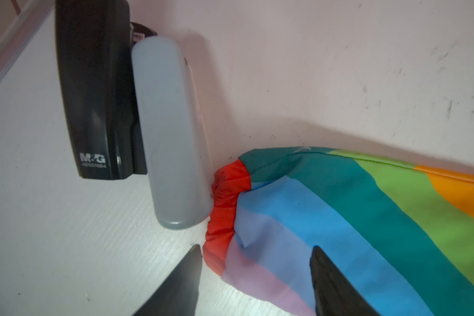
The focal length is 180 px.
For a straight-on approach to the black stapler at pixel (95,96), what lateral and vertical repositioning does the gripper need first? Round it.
Left 8 cm / up 7 cm
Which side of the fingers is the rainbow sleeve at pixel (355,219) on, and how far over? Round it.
Right 8 cm
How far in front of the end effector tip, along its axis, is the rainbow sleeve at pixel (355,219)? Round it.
4 cm
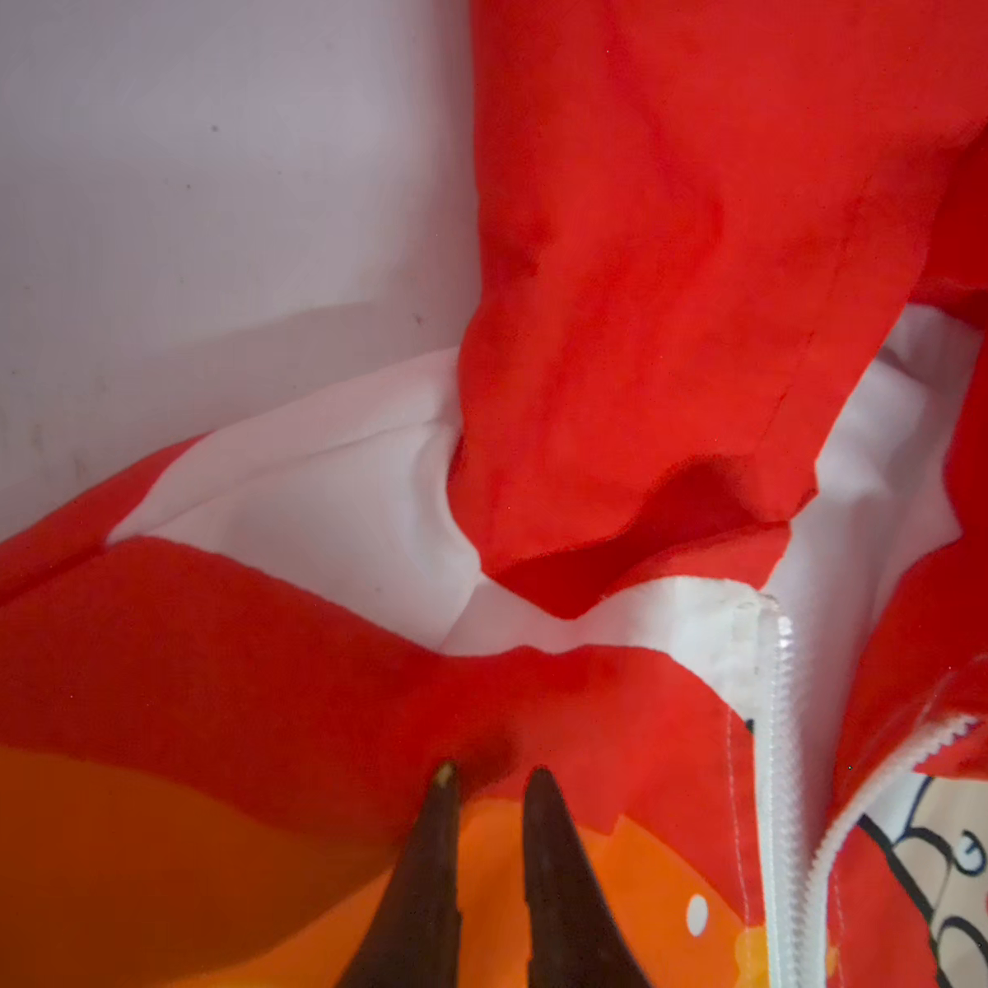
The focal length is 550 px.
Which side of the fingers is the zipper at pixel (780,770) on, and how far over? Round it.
Right 8 cm
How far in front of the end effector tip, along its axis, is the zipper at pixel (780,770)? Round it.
4 cm
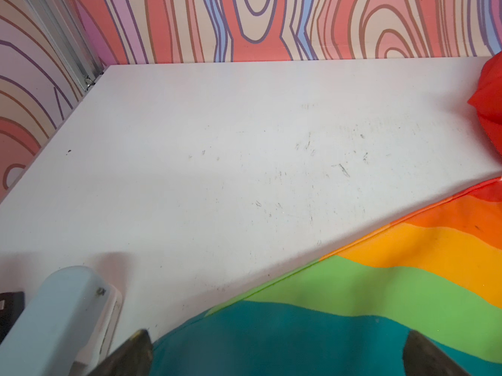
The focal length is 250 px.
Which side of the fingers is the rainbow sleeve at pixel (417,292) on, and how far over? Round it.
Right 9 cm
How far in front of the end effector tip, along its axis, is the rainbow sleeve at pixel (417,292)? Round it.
5 cm
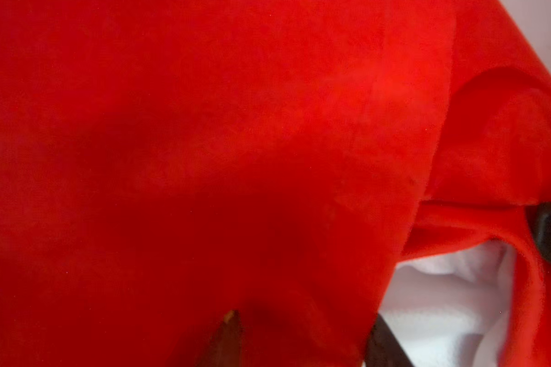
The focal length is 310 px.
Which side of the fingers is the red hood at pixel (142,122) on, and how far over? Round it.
Left 5 cm
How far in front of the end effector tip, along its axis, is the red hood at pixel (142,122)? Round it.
3 cm
